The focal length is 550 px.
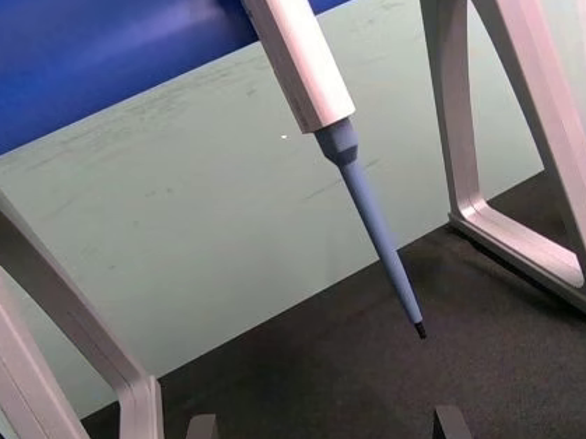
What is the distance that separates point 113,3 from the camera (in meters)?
0.24

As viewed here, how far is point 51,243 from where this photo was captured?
643 mm

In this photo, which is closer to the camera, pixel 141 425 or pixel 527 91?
pixel 527 91

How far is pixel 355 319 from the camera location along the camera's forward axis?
0.38 metres

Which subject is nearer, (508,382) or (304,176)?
(508,382)

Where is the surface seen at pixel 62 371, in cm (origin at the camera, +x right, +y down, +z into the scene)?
(-28.8, 18.9, 69.3)

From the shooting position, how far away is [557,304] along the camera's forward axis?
12.60 inches

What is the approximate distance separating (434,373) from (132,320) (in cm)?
48.4

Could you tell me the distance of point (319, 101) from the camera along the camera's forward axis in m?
0.22

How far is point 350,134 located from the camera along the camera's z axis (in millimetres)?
236

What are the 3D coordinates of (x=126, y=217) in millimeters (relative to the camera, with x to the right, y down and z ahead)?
(-197, -3, 657)

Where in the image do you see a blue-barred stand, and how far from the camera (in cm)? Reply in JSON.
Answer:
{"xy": [108, 25], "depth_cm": 23.7}

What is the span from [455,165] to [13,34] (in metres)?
0.28

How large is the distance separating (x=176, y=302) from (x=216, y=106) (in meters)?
0.25

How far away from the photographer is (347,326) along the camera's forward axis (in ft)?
1.23

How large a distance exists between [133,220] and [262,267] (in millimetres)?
175

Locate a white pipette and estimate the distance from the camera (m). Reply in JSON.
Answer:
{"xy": [276, 11], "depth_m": 0.216}

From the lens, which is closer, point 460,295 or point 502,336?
point 502,336

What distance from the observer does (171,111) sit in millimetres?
638
